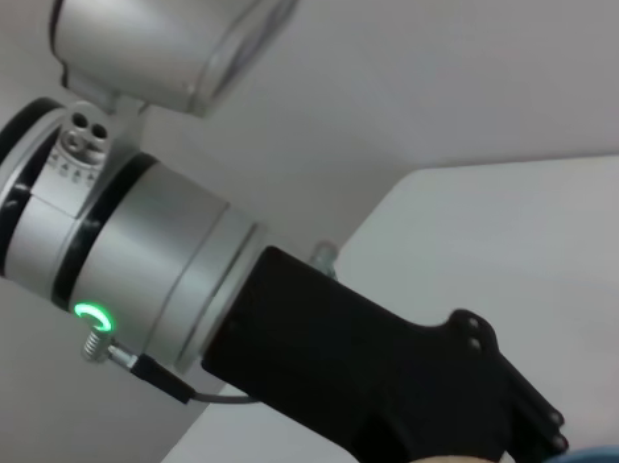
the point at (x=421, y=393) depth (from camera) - 29 cm
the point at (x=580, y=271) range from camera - 58 cm
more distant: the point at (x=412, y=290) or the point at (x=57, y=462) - The point at (x=57, y=462)
